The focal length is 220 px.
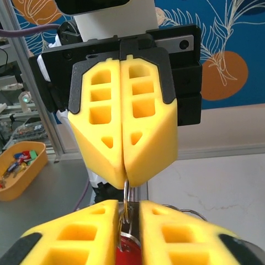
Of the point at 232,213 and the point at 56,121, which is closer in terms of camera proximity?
the point at 232,213

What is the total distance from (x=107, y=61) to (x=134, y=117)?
0.122 ft

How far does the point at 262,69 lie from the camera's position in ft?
2.199

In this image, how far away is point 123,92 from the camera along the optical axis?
0.328ft

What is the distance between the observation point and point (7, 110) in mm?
1233

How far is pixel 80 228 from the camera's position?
0.072m

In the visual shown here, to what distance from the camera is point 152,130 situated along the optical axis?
0.086 m

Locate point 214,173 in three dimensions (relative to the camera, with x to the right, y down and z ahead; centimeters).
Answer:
(25.4, 12.7, 67.7)

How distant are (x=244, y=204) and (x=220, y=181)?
93 mm

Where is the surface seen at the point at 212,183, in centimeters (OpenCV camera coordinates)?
(23.7, 15.1, 64.4)

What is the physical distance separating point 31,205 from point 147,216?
68.9cm

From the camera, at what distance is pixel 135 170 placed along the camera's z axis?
0.083 m

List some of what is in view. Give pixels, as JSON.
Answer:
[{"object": "red key", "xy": [127, 251]}, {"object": "upright keyring", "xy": [126, 192]}]

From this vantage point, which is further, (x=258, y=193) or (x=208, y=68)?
(x=208, y=68)

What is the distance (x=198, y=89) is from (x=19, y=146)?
85.7 centimetres

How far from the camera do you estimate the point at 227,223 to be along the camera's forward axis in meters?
0.536

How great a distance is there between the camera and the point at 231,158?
28.37 inches

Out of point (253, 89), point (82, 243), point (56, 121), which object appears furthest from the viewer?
point (56, 121)
